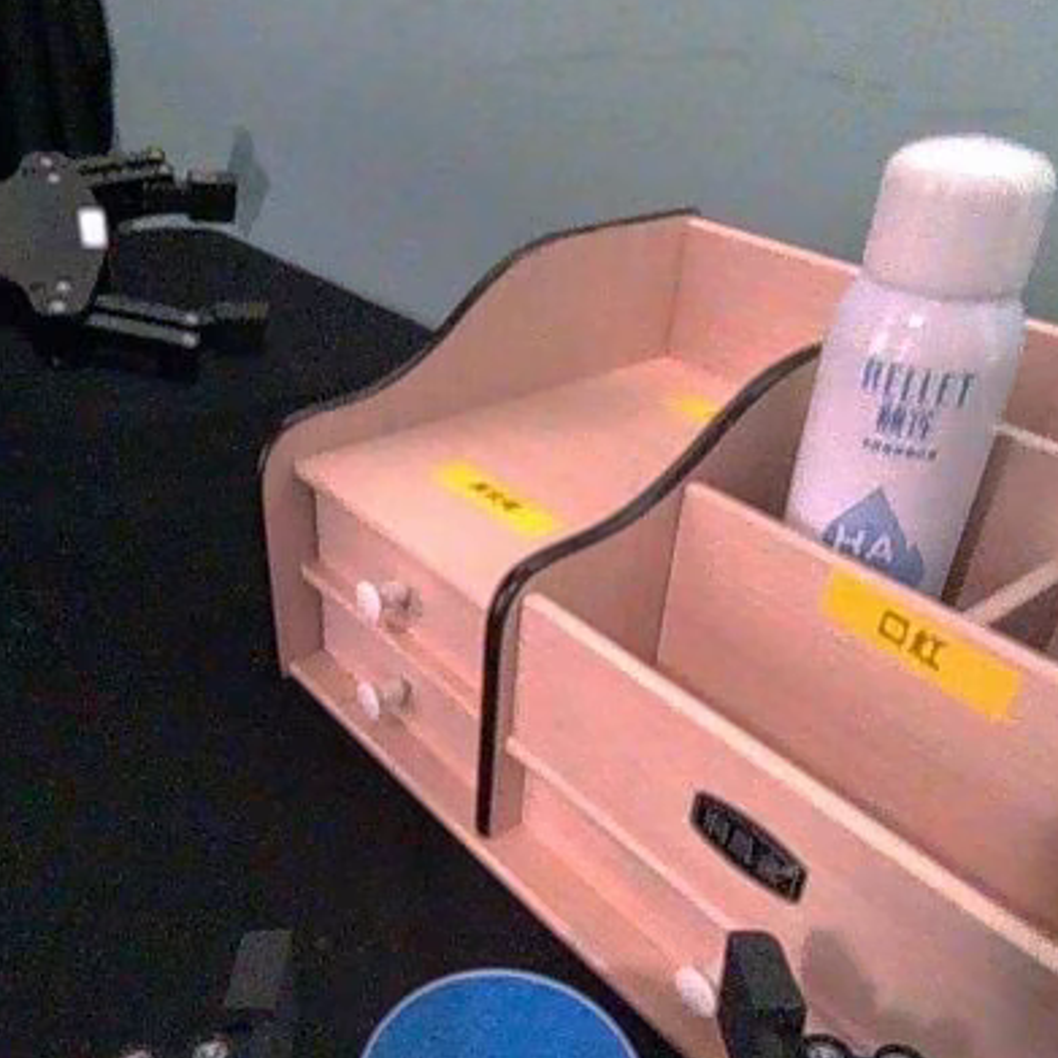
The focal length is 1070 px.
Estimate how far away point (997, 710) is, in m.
0.233
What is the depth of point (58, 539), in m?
0.455
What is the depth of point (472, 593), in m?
0.282
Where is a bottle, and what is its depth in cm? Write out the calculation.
Position in the image: (918, 358)
Endpoints: (853, 557), (993, 138)
Size in the image = √((993 - 853)² + (557 - 138)²) = 442 px
Actual size ≈ 9.7 cm
Distance from the camera = focal length × actual size / size in the image = 1070 × 9.7 / 442 = 23.5 cm
